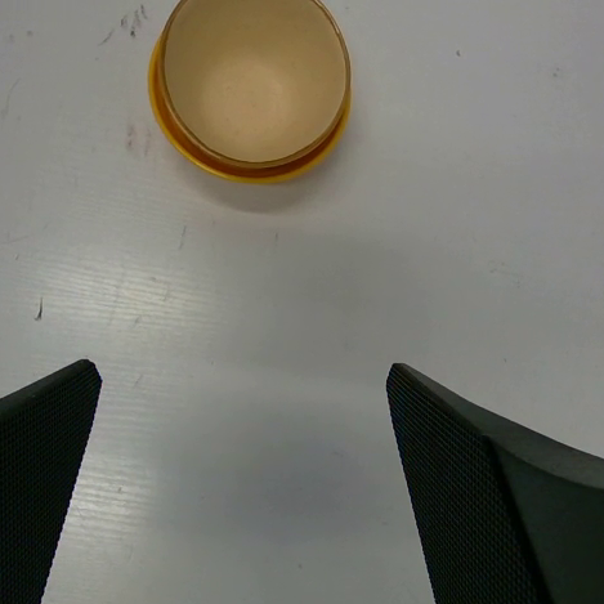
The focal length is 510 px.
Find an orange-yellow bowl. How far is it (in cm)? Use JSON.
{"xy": [250, 76], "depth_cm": 33.7}
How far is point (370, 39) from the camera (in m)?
0.373
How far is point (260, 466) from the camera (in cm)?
33.7
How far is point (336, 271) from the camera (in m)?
0.355
